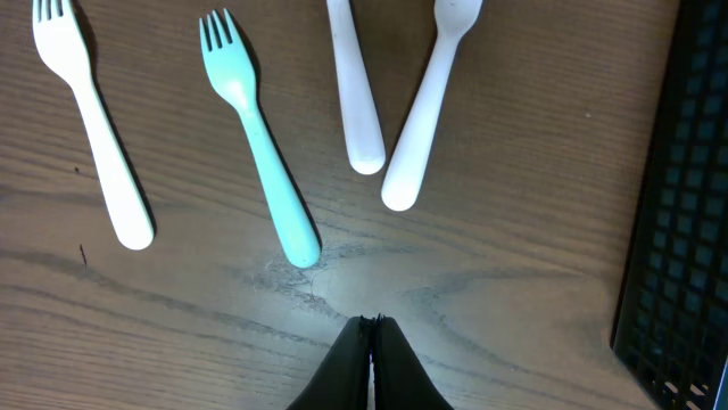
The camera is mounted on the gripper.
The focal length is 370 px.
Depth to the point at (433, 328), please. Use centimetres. 24.7 cm
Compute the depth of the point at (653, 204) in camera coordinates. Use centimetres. 22.0 cm
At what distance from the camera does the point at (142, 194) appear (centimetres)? 23.1 cm
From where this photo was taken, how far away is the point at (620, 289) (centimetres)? 24.2 cm
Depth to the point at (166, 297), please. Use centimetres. 24.3 cm
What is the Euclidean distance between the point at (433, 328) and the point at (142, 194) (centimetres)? 20.7 cm
